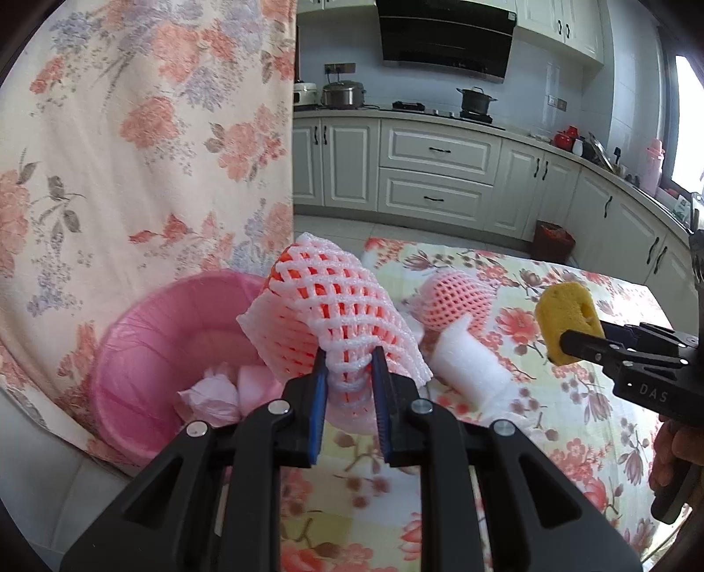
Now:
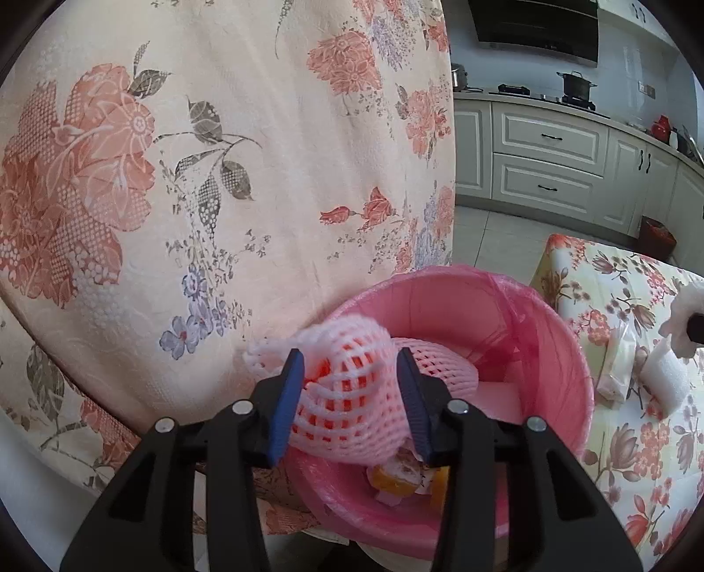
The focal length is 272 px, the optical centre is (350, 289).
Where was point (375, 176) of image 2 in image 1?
[169, 206]
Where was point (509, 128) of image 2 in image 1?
[396, 143]
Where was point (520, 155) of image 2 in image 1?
[407, 169]
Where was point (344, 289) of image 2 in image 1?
[153, 291]
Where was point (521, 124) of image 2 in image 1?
[408, 139]
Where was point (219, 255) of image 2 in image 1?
[61, 266]
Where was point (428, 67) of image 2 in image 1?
[261, 98]
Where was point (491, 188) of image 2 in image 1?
[376, 201]
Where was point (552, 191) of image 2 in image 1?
[439, 201]
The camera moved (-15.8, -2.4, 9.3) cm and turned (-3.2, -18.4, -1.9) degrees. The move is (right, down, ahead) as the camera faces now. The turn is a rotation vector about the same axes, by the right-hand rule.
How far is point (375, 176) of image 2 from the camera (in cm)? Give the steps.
Match in image 1: (169, 206)
Lens distortion: too large to triangulate
Depth by eye ≈ 25.4 cm
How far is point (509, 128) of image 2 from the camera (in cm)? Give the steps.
Match in image 1: (396, 143)
Lens distortion: too large to triangulate
Depth by eye ≈ 114.3 cm
